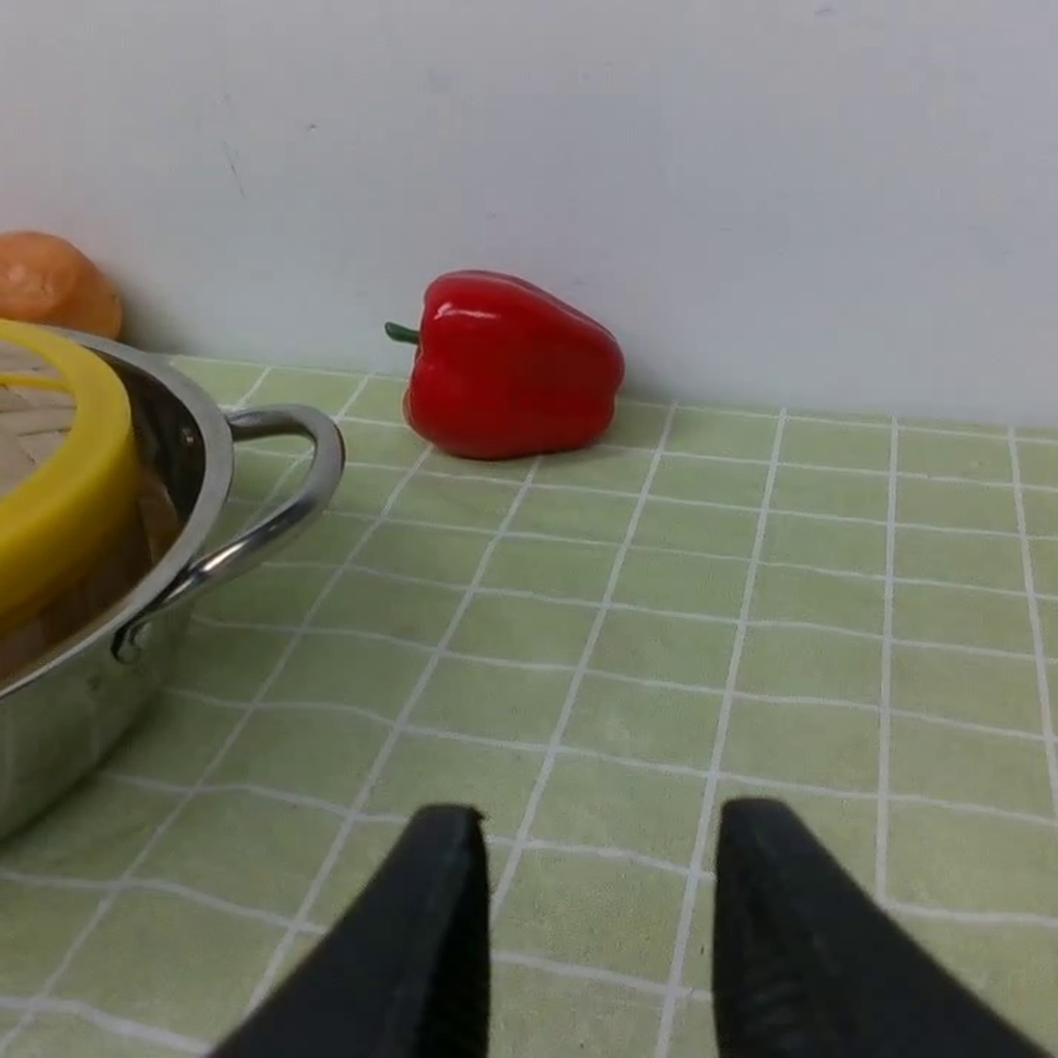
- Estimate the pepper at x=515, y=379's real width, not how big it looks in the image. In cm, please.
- 8.6 cm
